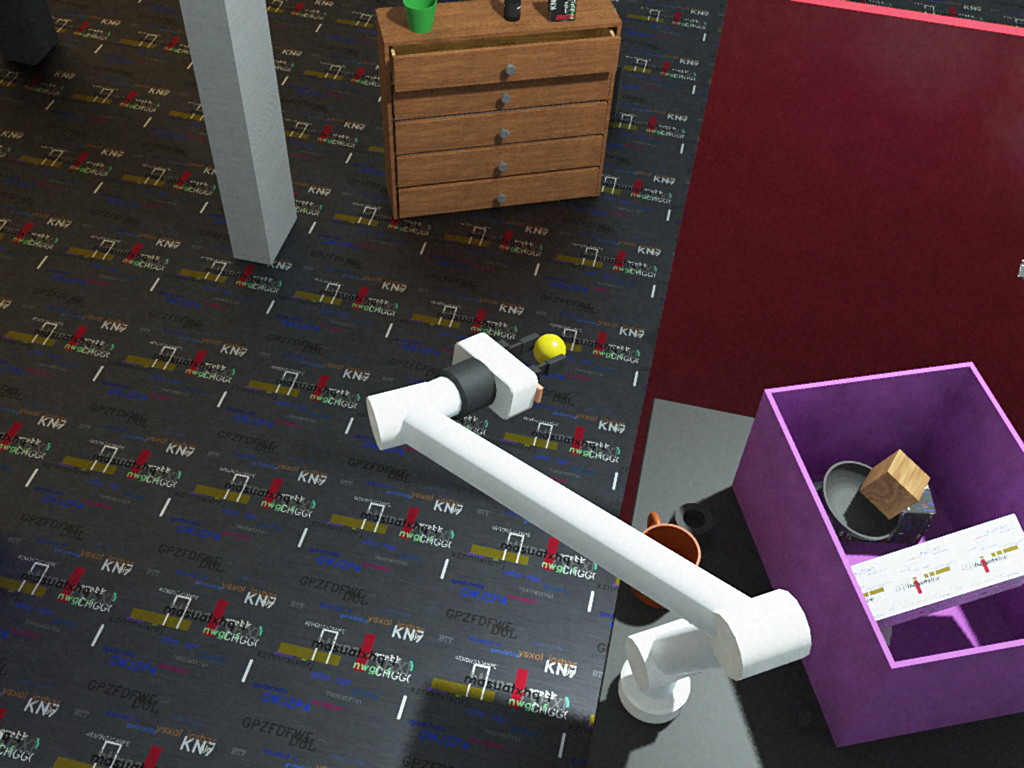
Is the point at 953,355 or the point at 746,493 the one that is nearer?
the point at 746,493

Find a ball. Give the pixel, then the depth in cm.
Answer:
(548, 347), 141.1 cm

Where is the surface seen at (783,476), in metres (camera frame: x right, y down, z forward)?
(0.351, 0.120, 1.391)

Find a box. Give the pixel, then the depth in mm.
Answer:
(943, 572), 1240 mm

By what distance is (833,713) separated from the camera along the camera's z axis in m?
1.330

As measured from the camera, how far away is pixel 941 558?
1.245 meters

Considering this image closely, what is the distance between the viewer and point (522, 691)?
2.274 m

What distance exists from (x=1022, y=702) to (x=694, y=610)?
0.588 metres

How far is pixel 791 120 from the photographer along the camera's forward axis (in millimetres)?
1624

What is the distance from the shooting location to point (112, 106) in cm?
352.7

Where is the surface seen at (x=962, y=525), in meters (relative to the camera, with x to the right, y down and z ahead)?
(0.639, 0.201, 1.526)

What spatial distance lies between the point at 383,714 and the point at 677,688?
105.4 cm

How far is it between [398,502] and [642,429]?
0.660m

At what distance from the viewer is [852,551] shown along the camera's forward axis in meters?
1.516

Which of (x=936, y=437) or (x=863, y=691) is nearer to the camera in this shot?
(x=863, y=691)

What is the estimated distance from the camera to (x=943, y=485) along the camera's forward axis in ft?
5.124

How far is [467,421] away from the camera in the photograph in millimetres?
2738

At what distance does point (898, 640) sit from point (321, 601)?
4.434ft

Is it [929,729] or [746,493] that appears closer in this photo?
[929,729]
